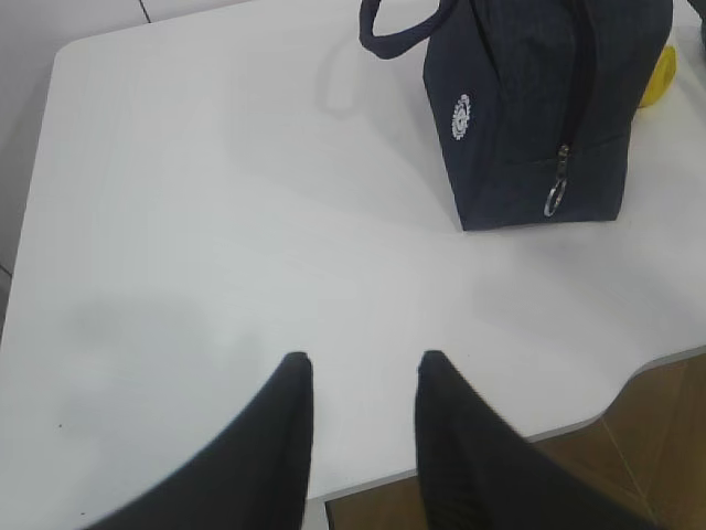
From the camera's view, the hand is located, with respect to the lunch bag at (535, 83), on the left.
The correct sideways move for the gripper to avoid the small white round logo is to the left.
